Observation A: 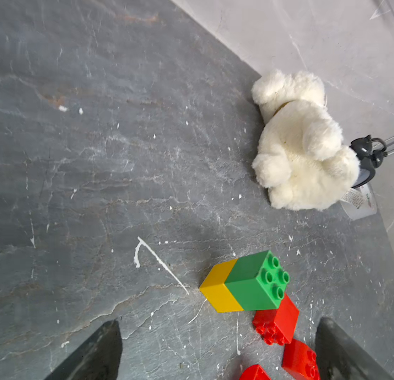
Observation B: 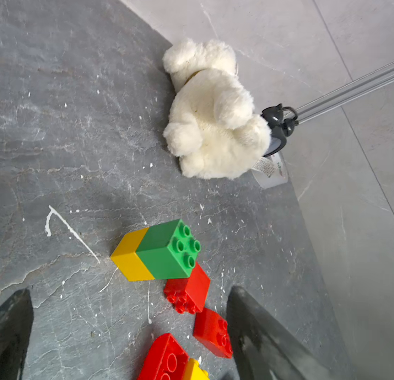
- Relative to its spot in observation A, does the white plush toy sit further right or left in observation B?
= left
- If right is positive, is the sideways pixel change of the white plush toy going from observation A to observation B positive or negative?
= negative
